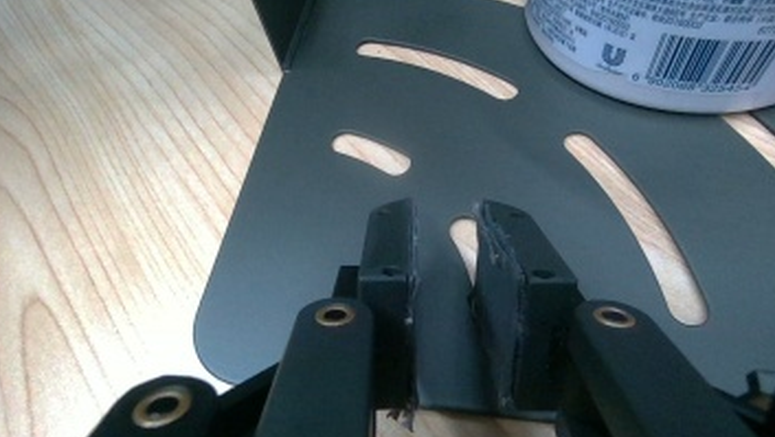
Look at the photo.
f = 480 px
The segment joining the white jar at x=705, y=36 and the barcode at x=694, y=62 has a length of 0.7 cm.
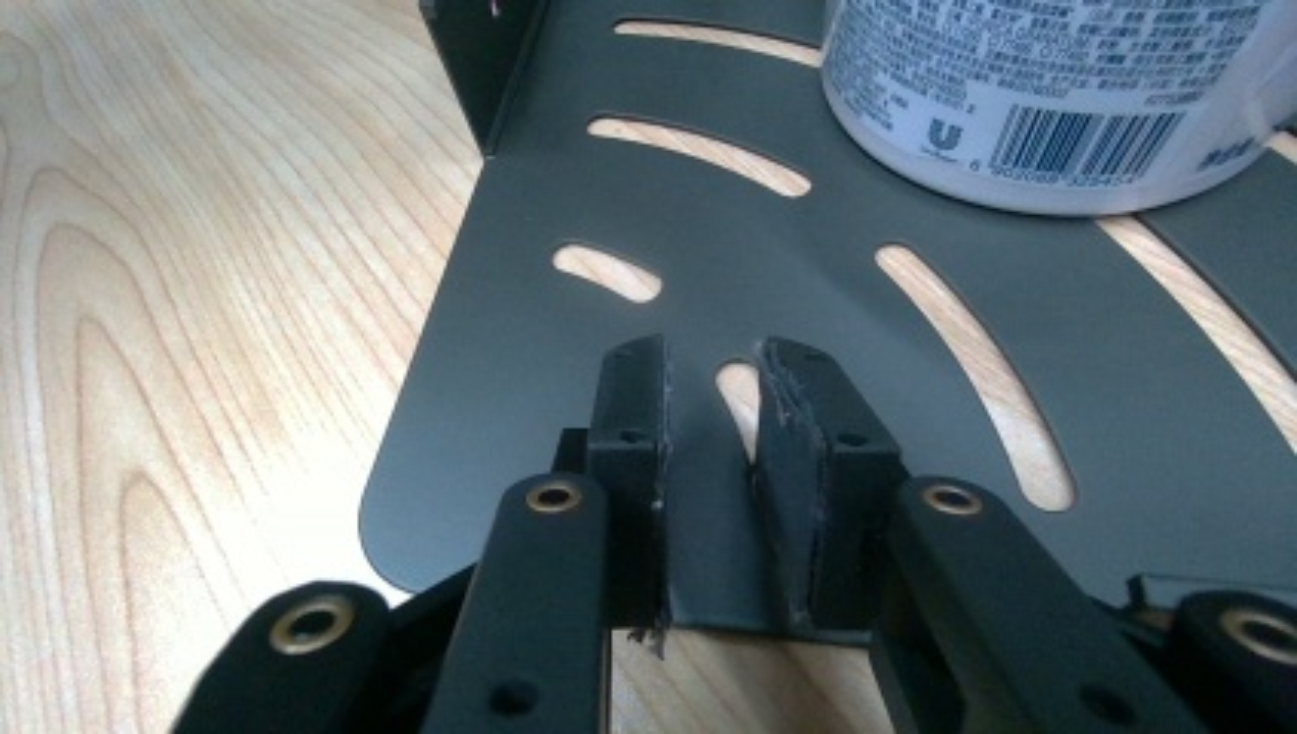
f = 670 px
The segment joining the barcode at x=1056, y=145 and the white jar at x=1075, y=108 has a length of 0.7 cm.
